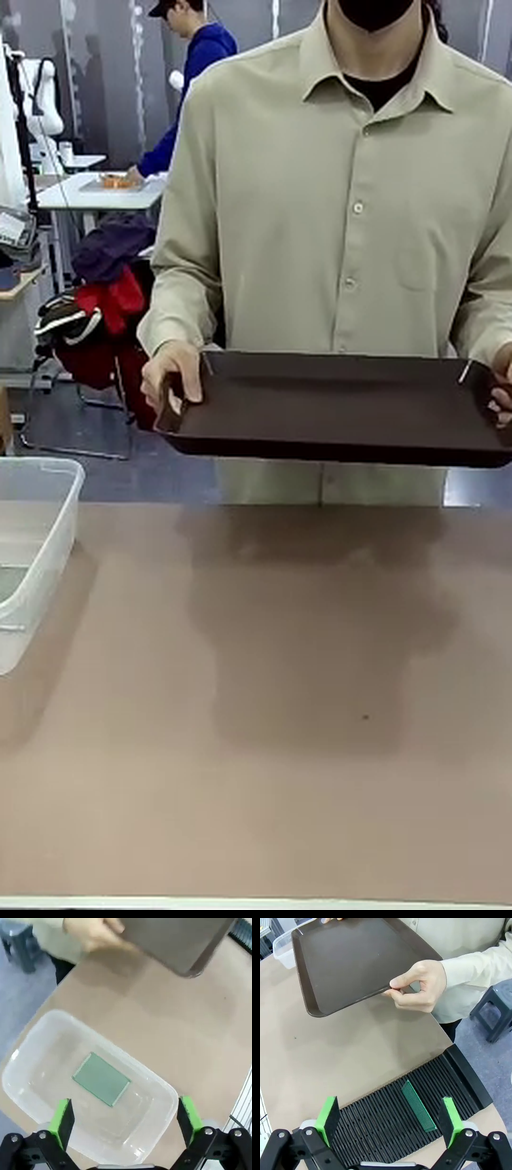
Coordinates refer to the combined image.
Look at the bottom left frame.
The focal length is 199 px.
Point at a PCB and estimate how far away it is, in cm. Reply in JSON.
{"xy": [101, 1078], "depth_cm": 46.2}
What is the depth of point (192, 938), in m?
0.368
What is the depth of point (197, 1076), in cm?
49.5
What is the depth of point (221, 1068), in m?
0.510
